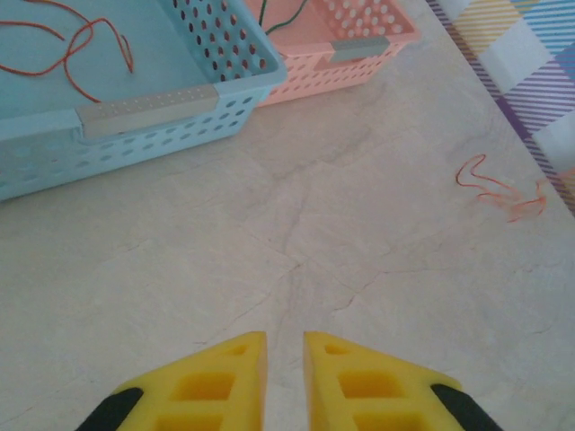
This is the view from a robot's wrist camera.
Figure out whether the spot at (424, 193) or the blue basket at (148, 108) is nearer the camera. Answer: blue basket at (148, 108)
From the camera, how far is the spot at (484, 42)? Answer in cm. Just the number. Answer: 63.3
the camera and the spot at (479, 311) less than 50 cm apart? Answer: yes
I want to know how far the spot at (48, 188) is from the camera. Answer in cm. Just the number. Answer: 22.6
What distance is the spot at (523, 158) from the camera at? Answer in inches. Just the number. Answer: 20.9
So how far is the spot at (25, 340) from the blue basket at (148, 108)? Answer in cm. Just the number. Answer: 14.6
